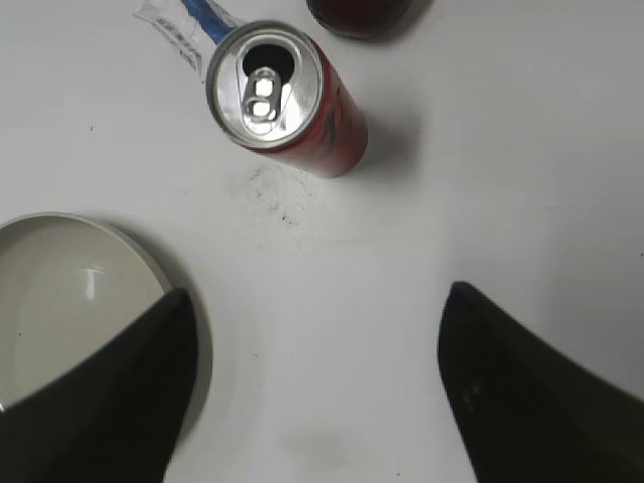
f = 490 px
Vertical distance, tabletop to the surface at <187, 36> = 9 centimeters.
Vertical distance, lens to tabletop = 34 centimeters.
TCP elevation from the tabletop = 22 centimeters.
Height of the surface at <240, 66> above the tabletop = 14 centimeters.
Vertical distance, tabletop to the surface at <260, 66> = 14 centimeters.
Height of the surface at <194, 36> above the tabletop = 10 centimeters.
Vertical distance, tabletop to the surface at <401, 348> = 0 centimeters.
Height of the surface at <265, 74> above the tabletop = 14 centimeters.
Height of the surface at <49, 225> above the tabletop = 2 centimeters.
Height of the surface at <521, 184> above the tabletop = 0 centimeters.
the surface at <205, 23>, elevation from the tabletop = 10 centimeters.
